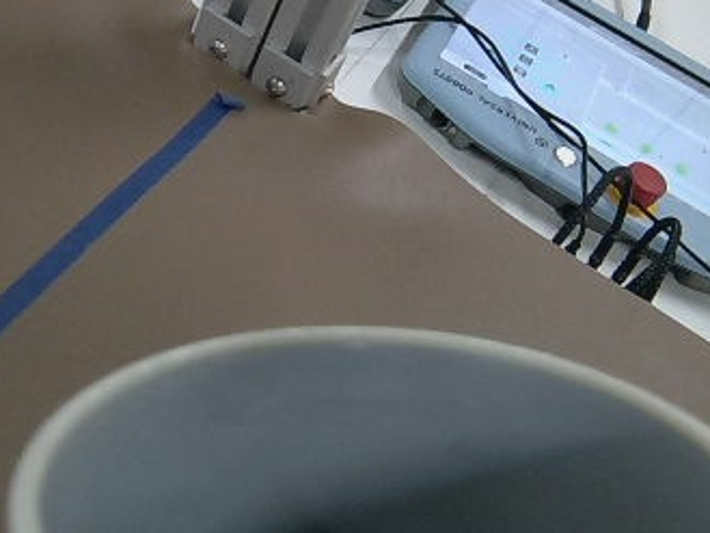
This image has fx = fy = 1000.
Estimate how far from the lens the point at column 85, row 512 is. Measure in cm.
12.2 centimeters

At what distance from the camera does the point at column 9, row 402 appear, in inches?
12.5 inches

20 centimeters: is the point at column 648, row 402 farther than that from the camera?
Nope

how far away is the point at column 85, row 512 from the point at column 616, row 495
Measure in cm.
7.0 centimeters

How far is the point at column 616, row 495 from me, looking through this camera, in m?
0.139 meters

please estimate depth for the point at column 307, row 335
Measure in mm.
145 millimeters

